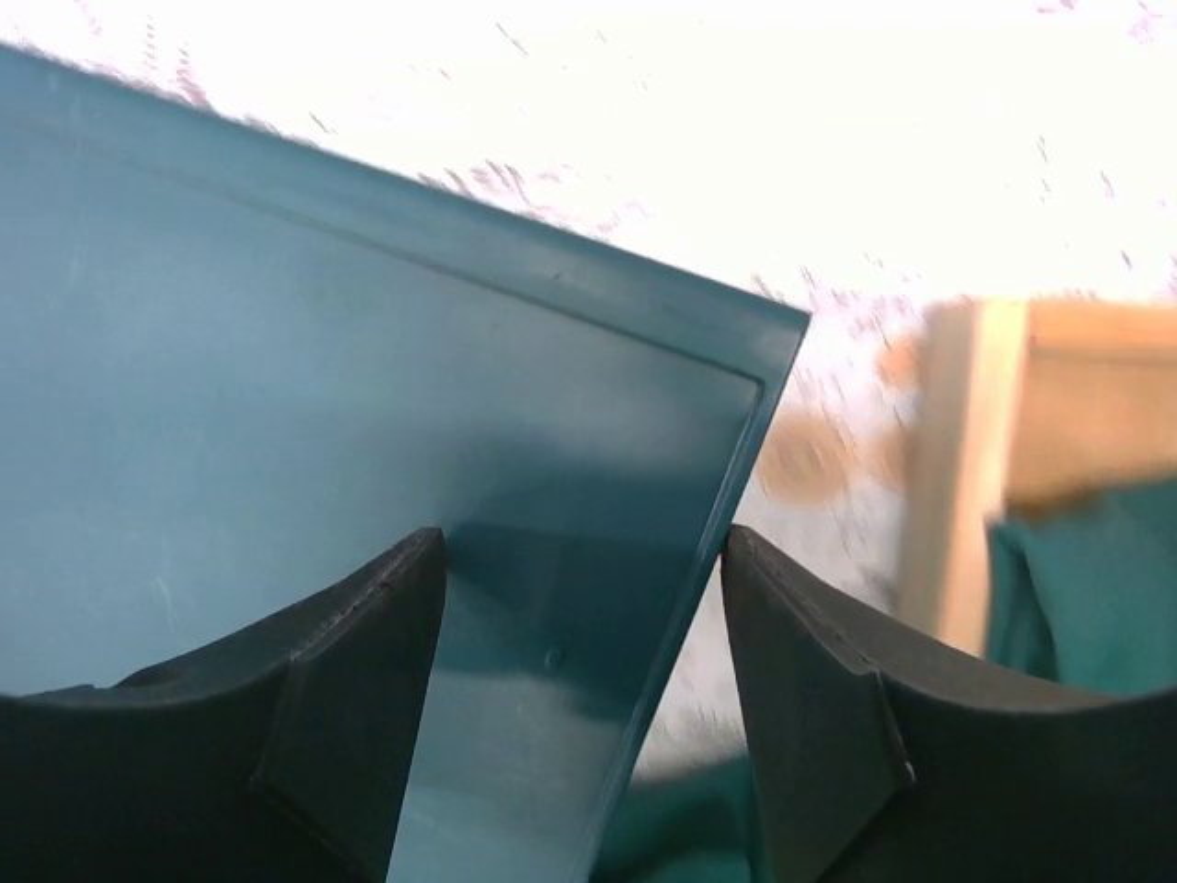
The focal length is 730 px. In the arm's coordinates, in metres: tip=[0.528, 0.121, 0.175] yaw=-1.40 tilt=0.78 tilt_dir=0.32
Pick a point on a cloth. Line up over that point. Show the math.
Cloth: pixel (1085, 580)
Where the gripper would land: (587, 535)
Gap right in the image ≈ 0.140 m
Gap up in the image ≈ -0.027 m
Image right, in the arm's axes = (cos(yaw), sin(yaw)) = (cos(-1.40), sin(-1.40)) = (0.170, -0.985)
Image up, in the arm's axes = (-sin(yaw), cos(yaw)) = (0.985, 0.170)
Move = gap right · image right + gap up · image up = 0.140 · (0.170, -0.985) + (-0.027) · (0.985, 0.170) = (-0.003, -0.142) m
Target = tip + move = (0.528, 0.121) + (-0.003, -0.142) = (0.525, -0.021) m
Length of the move = √((-0.003)² + (-0.142)²) = 0.142 m
Already lined up (within 0.02 m)? 0.142 ≥ 0.02, so no
